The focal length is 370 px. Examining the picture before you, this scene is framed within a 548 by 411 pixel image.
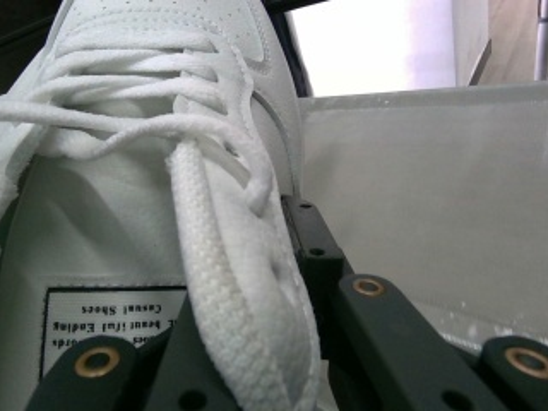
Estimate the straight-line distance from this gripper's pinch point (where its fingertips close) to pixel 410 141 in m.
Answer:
0.285

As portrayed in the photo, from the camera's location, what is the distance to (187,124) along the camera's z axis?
0.085 meters

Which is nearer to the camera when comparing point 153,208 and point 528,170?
point 153,208

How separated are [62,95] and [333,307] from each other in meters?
0.084

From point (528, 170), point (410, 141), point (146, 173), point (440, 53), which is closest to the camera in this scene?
point (146, 173)

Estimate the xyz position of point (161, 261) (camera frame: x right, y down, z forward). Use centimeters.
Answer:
(-3.1, 1.5, 10.0)

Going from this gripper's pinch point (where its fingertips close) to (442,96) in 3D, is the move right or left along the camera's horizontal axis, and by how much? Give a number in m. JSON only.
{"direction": "right", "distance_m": 0.158}

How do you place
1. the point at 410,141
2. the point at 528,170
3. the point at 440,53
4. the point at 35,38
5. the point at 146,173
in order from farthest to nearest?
the point at 440,53 > the point at 35,38 > the point at 410,141 > the point at 528,170 > the point at 146,173

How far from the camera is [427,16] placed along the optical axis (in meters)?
1.634

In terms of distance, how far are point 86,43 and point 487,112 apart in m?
0.330

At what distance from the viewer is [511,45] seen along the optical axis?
2200 mm

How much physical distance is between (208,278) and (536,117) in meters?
0.337

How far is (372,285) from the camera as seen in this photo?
0.254ft

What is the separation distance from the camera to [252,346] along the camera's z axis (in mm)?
60

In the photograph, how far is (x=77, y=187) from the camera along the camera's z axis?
10.2 cm

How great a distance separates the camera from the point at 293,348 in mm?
63

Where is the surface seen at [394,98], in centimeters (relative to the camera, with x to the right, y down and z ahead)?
(12.1, -10.8, 38.8)

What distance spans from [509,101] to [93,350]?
14.53 inches

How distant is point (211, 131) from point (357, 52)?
1.993m

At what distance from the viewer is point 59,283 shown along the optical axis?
95 millimetres

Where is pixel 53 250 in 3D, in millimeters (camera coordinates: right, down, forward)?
(-62, 13, 98)

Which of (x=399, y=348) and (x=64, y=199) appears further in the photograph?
(x=64, y=199)

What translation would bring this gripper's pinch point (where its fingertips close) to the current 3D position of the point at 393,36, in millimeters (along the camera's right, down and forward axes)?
(542, -781, 1642)

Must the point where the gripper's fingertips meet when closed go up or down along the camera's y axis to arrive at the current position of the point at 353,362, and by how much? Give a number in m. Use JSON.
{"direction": "down", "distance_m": 0.021}

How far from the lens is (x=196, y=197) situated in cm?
7.5

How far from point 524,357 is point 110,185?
0.100m
